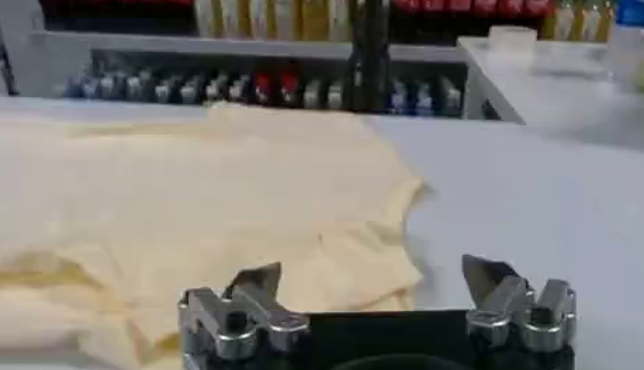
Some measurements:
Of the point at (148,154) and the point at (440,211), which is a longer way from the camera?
point at (148,154)
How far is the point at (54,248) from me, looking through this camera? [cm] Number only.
33.6
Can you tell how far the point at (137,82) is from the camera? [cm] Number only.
137.6
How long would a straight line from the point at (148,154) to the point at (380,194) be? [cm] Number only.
23.4
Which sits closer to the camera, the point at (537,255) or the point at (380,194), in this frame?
point at (537,255)
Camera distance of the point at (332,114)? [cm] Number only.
56.7
